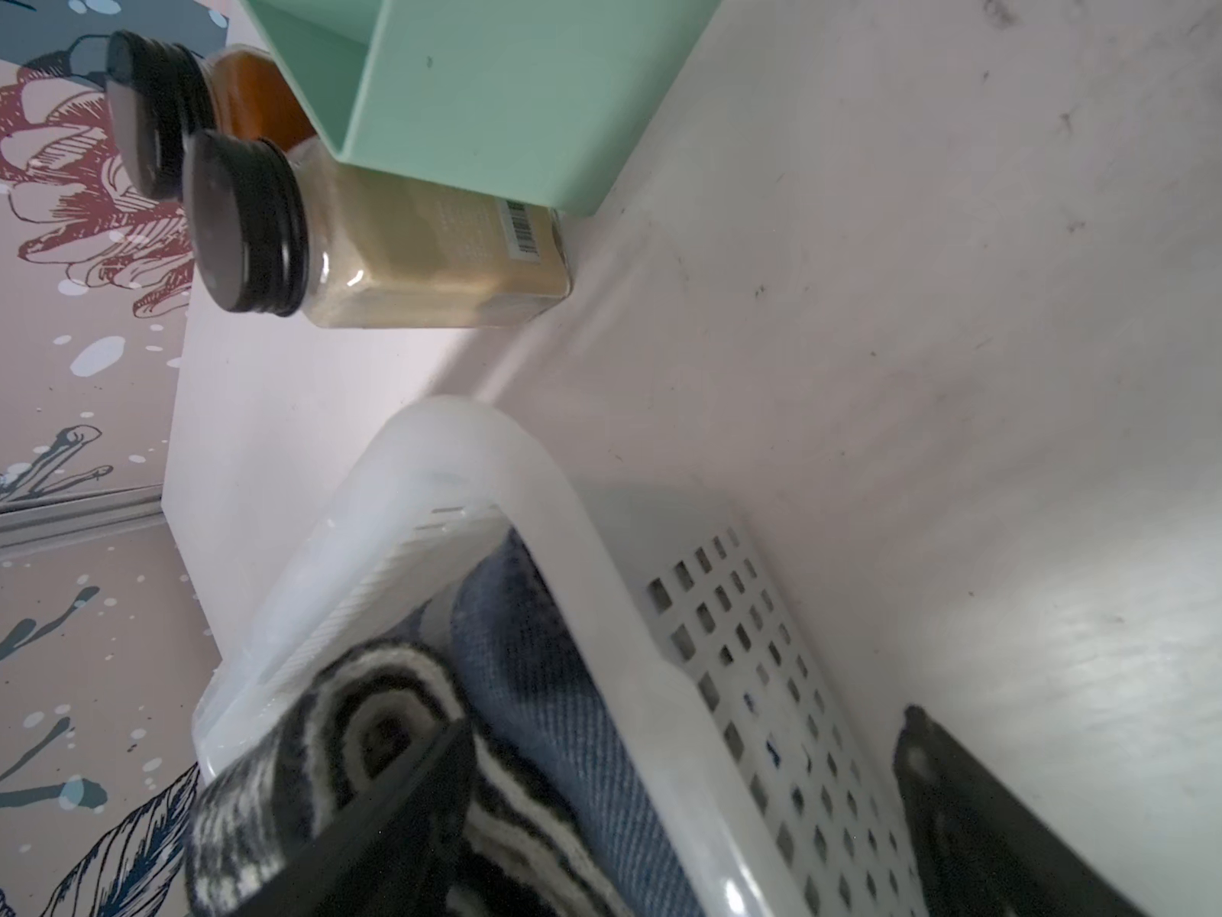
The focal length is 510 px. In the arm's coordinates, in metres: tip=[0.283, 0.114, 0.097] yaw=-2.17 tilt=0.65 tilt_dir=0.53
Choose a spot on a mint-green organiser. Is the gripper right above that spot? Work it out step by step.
Mint-green organiser: pixel (497, 97)
Going straight down, the gripper lands at: (834, 577)
Offset right in the image ~ -0.082 m
Offset up in the image ~ 0.128 m
Image right, in the arm's axes = (cos(yaw), sin(yaw)) = (cos(-2.17), sin(-2.17)) = (-0.564, -0.826)
Image up, in the arm's axes = (-sin(yaw), cos(yaw)) = (0.826, -0.564)
Move = offset right * image right + offset up * image up = -0.082 * (-0.564, -0.826) + 0.128 * (0.826, -0.564) = (0.152, -0.004) m
Target = tip + move = (0.283, 0.114) + (0.152, -0.004) = (0.435, 0.110) m
Length of the move = sqrt(0.152**2 + (-0.004)**2) = 0.152 m
Lined up (within 0.02 m)? 0.152 >= 0.02, so no
